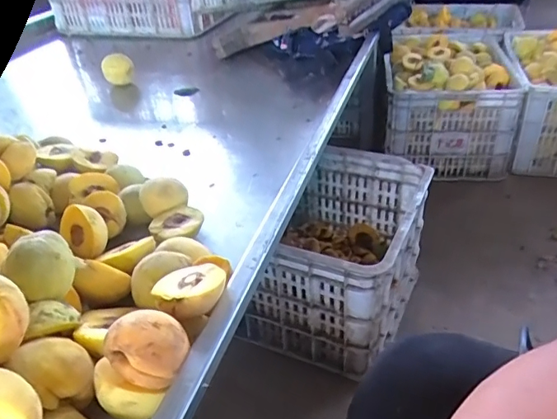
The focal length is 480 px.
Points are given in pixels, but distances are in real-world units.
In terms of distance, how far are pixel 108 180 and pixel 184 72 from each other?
768 mm

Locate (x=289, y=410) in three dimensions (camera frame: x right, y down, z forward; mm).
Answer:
(20, 353, 852)

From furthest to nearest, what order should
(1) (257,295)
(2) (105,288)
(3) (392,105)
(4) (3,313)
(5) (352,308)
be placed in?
1. (3) (392,105)
2. (1) (257,295)
3. (5) (352,308)
4. (2) (105,288)
5. (4) (3,313)

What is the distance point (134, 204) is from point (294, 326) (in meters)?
0.42

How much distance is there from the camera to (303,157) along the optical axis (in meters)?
0.64

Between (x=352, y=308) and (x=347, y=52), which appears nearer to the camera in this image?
(x=352, y=308)

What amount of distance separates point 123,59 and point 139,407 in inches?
34.70

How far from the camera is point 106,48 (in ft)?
4.80

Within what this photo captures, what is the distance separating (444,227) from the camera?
1.17 meters

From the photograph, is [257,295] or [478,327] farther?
[478,327]

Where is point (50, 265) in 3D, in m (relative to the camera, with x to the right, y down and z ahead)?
(-0.204, 0.050, 0.433)

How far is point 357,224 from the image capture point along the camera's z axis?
1.08 m

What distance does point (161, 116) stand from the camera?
1.53 meters

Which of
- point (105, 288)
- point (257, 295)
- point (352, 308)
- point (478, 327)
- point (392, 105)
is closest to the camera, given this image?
point (105, 288)

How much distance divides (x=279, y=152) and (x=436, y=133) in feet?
2.11

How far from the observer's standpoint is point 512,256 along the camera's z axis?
109.7 cm

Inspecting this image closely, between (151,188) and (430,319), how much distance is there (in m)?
0.64

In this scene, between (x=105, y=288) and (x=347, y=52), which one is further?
(x=347, y=52)

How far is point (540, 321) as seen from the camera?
3.203 feet

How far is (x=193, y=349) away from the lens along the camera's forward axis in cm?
39.1

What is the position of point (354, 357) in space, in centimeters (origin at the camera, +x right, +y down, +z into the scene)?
(13.6, 26.5, 86.7)

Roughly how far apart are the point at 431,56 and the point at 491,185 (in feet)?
1.20

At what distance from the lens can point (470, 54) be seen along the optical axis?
4.048ft
